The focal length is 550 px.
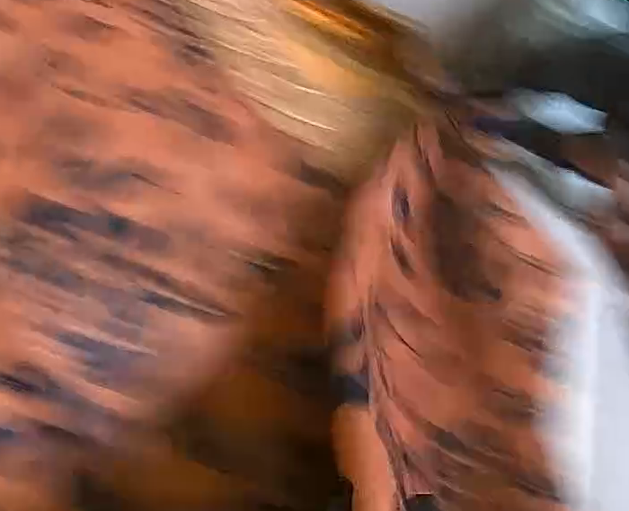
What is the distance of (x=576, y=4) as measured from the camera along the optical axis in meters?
0.473

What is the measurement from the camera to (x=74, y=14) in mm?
258

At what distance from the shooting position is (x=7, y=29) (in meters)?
0.226

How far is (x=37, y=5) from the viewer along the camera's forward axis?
0.799ft

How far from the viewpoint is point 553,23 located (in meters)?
0.478
